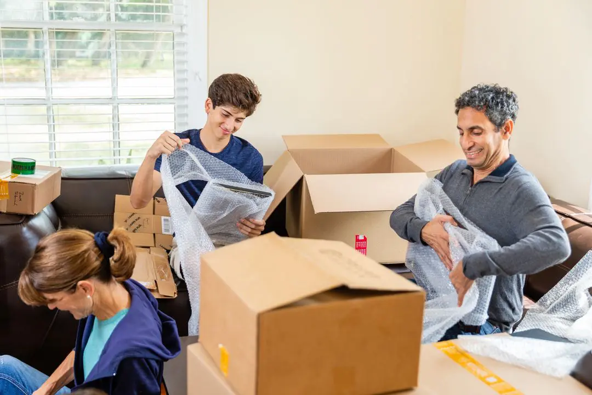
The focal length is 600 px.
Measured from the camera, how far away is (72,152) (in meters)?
3.17

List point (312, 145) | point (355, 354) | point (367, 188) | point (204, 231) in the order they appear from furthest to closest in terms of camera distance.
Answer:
point (312, 145)
point (367, 188)
point (204, 231)
point (355, 354)

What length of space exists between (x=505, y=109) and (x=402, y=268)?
0.98m

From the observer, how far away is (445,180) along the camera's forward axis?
84.0 inches

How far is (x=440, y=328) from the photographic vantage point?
166 cm

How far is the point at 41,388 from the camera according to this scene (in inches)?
69.6

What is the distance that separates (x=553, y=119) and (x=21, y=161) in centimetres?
238

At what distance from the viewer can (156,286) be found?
246 cm

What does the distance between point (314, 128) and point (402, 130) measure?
0.55 m

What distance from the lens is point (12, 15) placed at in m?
2.93

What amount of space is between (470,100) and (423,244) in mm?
489

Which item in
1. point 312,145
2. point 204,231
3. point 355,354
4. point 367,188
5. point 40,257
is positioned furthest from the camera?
point 312,145

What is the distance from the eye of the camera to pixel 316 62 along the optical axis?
3309 millimetres

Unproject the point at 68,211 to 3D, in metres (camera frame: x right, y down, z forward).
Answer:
(-1.06, 0.07, 2.82)

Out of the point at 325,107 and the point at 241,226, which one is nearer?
the point at 241,226

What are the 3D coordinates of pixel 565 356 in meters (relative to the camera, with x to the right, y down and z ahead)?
(0.65, 0.39, 1.46)

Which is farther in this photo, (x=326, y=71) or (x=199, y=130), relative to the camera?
(x=326, y=71)

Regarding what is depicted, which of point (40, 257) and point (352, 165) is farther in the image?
point (352, 165)

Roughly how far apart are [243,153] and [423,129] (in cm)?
138

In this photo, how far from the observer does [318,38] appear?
3.28m

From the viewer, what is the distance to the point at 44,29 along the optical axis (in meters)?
2.97

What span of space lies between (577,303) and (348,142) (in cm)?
156

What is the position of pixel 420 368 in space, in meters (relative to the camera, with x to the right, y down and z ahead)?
(0.28, 0.38, 1.34)
